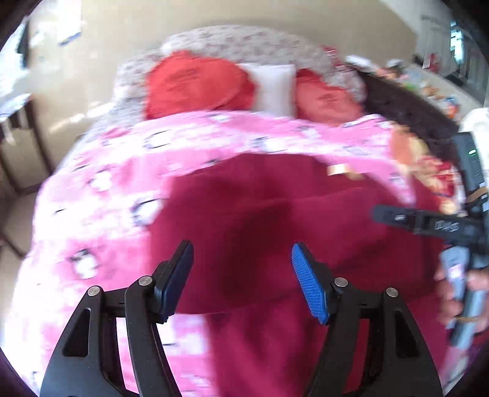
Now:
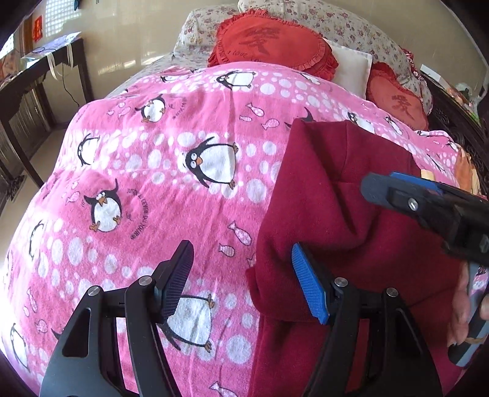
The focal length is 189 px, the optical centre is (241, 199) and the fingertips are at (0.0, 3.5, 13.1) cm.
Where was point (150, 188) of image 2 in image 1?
[113, 242]
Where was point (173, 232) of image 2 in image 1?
[135, 269]
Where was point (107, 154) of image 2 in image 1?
[75, 222]
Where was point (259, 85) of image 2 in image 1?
[174, 141]
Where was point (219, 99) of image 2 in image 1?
[147, 162]
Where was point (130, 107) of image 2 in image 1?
[83, 180]
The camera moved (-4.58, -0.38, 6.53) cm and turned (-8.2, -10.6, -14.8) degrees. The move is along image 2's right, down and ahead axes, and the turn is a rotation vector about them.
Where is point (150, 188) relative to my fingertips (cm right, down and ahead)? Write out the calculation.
In image 1: (113, 242)
Lens distortion: too large to triangulate
Depth by eye ≈ 16.3 cm
Right of the camera ≈ -8.6 cm
Down from the camera ≈ -1.1 cm
From the fingertips = (right, down, depth) - fingertips = (-8.6, -1.1, 16.3) - (0.0, 3.5, 13.1) = (-8.6, -4.6, 3.2) cm
Would the fingertips close on that exact spot? no
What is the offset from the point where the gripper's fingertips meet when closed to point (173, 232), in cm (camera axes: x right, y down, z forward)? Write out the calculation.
In image 1: (135, 269)
Lens distortion: too large to triangulate
Depth by eye ≈ 14.8 cm
Right of the camera ≈ -5.7 cm
Down from the camera ≈ 2.7 cm
From the fingertips = (right, down, depth) - fingertips = (-5.7, 2.7, 14.8) - (0.0, 3.5, 13.1) = (-5.7, -0.8, 1.7) cm
Would the fingertips close on that exact spot? no
